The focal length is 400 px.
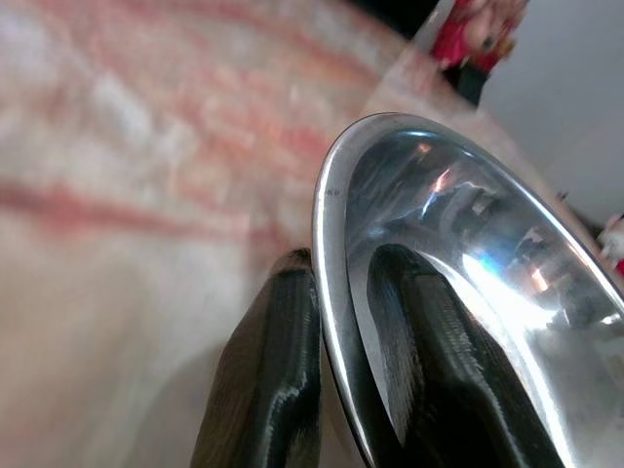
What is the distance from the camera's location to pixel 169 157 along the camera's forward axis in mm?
221

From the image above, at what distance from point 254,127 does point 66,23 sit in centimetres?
13.5

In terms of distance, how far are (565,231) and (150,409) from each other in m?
0.188

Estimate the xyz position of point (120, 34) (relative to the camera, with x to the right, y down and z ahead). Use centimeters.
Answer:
(-14.0, -14.3, 27.9)

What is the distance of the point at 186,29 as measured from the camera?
33.8cm

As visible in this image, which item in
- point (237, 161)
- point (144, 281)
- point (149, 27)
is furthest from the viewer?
point (149, 27)

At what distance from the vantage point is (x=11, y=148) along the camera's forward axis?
171 mm

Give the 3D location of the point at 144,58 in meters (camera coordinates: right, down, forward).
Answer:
(-0.121, -0.125, 0.276)

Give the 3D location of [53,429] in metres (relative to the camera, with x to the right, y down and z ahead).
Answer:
(-0.074, 0.055, 0.111)

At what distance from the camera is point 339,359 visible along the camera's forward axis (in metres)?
0.072

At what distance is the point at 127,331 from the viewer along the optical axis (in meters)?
0.141

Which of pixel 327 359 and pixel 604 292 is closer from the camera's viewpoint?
pixel 327 359

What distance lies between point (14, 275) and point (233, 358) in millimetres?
115

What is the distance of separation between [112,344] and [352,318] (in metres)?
0.098

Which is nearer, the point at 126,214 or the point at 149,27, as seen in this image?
the point at 126,214

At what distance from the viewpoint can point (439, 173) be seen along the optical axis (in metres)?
0.165

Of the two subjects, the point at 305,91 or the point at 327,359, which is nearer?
the point at 327,359

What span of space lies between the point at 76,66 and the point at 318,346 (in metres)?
0.249

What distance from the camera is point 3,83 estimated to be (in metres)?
0.195

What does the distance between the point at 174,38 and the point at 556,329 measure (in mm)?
331

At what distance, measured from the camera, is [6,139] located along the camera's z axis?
0.566 ft

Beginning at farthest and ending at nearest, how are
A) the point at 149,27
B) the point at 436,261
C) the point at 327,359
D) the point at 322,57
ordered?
the point at 322,57, the point at 149,27, the point at 436,261, the point at 327,359

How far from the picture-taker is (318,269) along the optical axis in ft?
0.272
